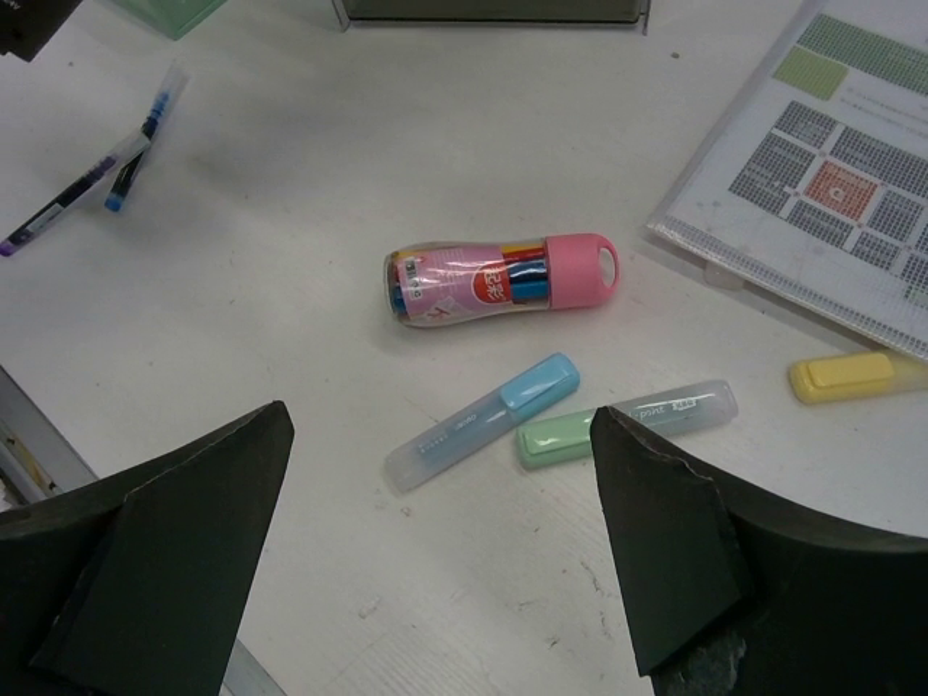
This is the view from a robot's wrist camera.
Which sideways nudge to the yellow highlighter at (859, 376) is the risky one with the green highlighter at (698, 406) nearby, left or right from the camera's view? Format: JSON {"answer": "left"}
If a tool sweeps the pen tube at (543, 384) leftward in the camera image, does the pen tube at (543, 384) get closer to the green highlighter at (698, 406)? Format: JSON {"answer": "no"}
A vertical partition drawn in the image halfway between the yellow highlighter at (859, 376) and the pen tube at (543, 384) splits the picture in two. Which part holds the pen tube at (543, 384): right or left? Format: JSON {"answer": "left"}
